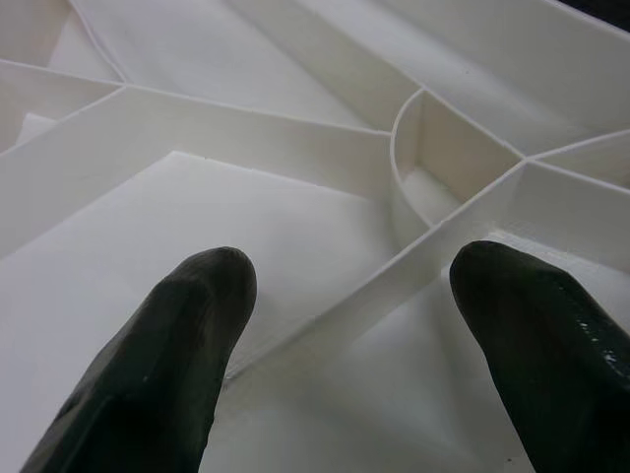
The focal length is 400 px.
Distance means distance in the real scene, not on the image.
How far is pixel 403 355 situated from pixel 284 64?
0.473 feet

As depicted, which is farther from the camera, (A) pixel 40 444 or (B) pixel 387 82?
(B) pixel 387 82

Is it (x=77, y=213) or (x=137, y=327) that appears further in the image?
(x=77, y=213)

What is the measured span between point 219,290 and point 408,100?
0.325ft

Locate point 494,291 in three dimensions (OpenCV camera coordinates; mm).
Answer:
(36, 11, 82)

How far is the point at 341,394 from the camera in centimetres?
10.1

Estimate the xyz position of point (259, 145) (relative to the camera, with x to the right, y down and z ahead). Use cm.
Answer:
(-2.2, -3.4, 15.1)

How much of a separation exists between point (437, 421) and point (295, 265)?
0.06m

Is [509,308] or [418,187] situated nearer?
[509,308]

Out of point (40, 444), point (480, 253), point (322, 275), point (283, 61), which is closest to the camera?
point (40, 444)

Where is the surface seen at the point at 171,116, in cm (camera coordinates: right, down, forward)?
(-5.7, -4.6, 15.6)

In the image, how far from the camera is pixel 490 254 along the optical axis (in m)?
0.09

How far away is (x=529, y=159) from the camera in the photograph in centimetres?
10.3

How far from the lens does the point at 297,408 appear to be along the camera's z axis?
3.90 inches

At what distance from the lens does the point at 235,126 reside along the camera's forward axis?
151 mm

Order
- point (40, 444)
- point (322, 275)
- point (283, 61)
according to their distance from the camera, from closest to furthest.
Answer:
point (40, 444)
point (322, 275)
point (283, 61)

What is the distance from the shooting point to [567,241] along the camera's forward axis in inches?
4.37

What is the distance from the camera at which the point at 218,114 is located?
152mm

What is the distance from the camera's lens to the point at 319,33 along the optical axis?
17.4 cm

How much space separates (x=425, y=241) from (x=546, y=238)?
3.9 cm

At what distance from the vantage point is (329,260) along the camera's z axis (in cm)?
12.8

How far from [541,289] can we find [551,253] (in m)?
0.05
